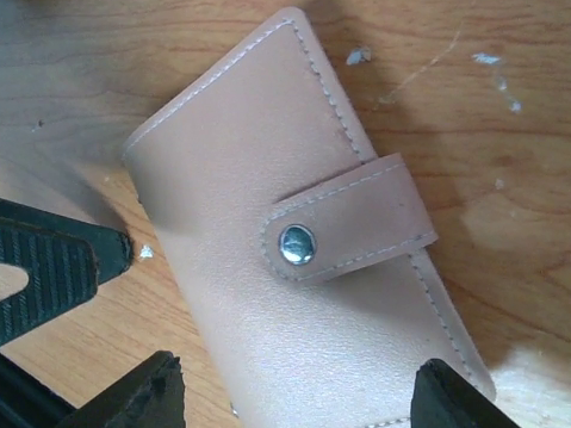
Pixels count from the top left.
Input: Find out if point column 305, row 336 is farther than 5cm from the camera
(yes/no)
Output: yes
